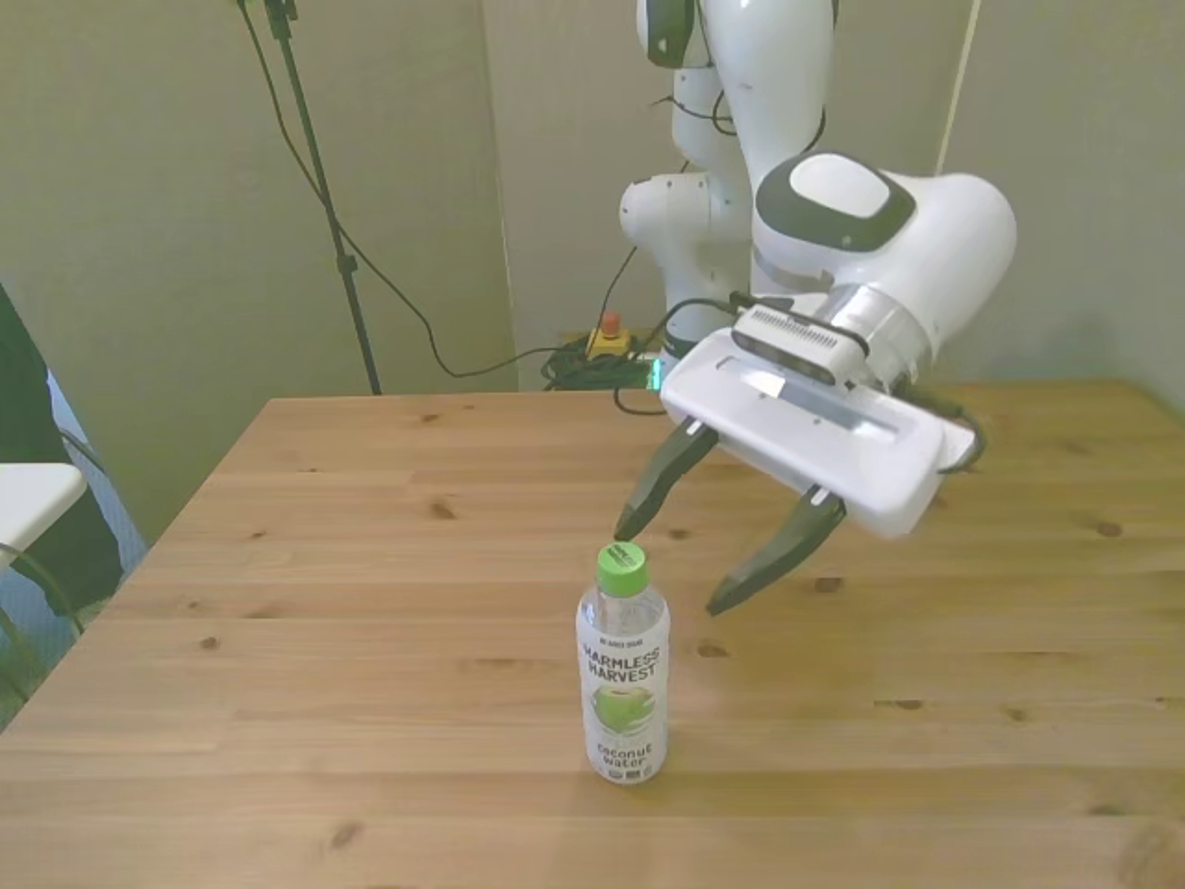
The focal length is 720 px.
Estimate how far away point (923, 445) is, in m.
0.417
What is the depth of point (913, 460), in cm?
41.4
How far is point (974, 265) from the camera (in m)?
0.473
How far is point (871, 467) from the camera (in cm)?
42.3
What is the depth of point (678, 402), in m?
0.519
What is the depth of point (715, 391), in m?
0.509
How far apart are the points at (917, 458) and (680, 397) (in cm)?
16.8
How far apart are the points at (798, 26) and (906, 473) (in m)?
0.408
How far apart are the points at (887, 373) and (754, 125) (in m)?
0.316
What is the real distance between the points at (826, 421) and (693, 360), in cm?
11.6
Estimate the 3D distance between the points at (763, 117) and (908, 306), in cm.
27.9
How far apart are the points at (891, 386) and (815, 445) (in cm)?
6.4
